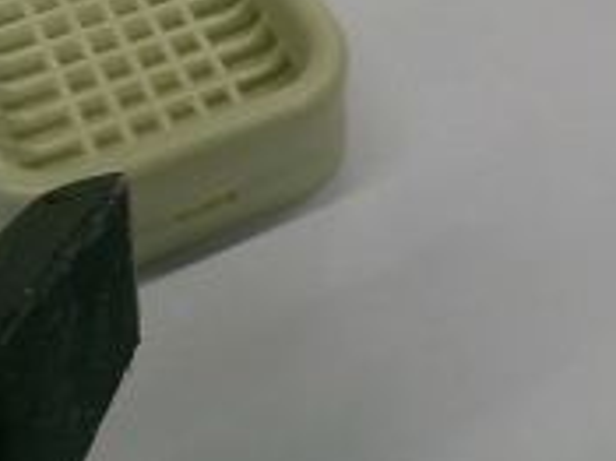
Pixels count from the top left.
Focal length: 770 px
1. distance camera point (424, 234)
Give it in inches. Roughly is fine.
That's 7 inches.
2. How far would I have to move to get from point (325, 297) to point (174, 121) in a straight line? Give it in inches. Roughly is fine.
I'd say 2 inches.
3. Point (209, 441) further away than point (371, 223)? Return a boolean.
False
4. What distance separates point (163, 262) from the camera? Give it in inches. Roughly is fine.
It's 7 inches away.
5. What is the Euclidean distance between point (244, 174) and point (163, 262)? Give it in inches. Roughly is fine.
They're about 1 inch apart.
